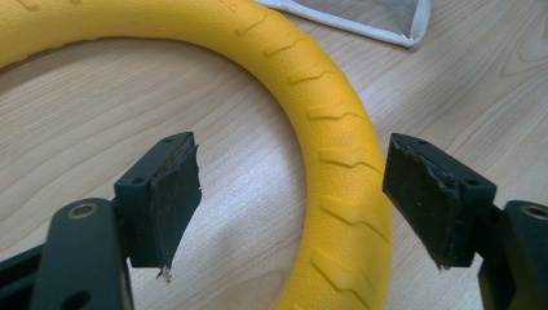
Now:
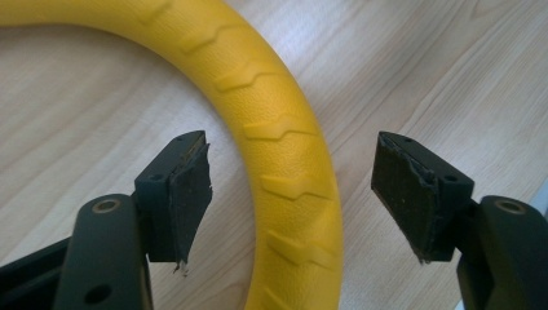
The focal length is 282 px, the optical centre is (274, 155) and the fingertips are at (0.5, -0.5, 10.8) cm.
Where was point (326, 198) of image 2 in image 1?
[378, 171]
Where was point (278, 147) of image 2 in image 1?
[338, 124]
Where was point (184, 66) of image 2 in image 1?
[261, 68]
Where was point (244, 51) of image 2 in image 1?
[314, 56]
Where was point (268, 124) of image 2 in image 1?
[330, 106]
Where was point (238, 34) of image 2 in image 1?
[310, 44]
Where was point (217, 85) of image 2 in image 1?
[289, 78]
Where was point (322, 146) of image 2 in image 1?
[373, 131]
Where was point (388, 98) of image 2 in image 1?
[428, 128]
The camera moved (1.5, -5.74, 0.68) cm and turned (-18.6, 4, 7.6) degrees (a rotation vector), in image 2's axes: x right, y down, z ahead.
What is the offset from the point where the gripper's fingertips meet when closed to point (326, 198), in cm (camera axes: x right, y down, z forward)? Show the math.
Same point in image 1: (378, 171)
Lens distortion: small
With the camera's turn undone = (378, 171) rotated by (18.6, -4, -7.6) degrees = (355, 65)
Disparity in y = 65 − 198 = -133 px
Pixels from centre = 65 − 155 = -90 px
Depth = (focal length × move down − pixels from centre × move ahead) ÷ disparity = (282 × (-5.74) − (-90) × 0.68) ÷ (-133) = (-1618.68 − (-61.2)) ÷ (-133) = -1557.48 ÷ (-133) = 11.7 cm
Right of the camera = (x − centre x) × depth ÷ focal length = (326 − 274) × 11.7 ÷ 282 = 2.2 cm
Down from the camera = (y − centre y) × depth ÷ focal length = (198 − 155) × 11.7 ÷ 282 = 1.8 cm
Offset = (right, down, depth) − fingertips = (2.2, 1.8, 11.7) − (0.5, -0.5, 10.8) = (1.7, 2.3, 0.9) cm
Is that point where the fingertips would close? no
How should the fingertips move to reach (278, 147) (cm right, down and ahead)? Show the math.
Same point in image 1: (338, 124)
Lens distortion: small
With the camera's turn undone = (338, 124) rotated by (18.6, -4, -7.6) degrees = (311, 18)
Disparity in y = 18 − 147 = -129 px
Pixels from centre = 18 − 155 = -137 px
Depth = (focal length × move down − pixels from centre × move ahead) ÷ disparity = (282 × (-5.74) − (-137) × 0.68) ÷ (-129) = (-1618.68 − (-93.16)) ÷ (-129) = -1525.52 ÷ (-129) = 11.8 cm
Right of the camera = (x − centre x) × depth ÷ focal length = (278 − 274) × 11.8 ÷ 282 = 0.2 cm
Down from the camera = (y − centre y) × depth ÷ focal length = (147 − 155) × 11.8 ÷ 282 = -0.3 cm
Offset = (right, down, depth) − fingertips = (0.2, -0.3, 11.8) − (0.5, -0.5, 10.8) = (-0.3, 0.2, 1.0) cm
Is that point where the fingertips would close? maybe
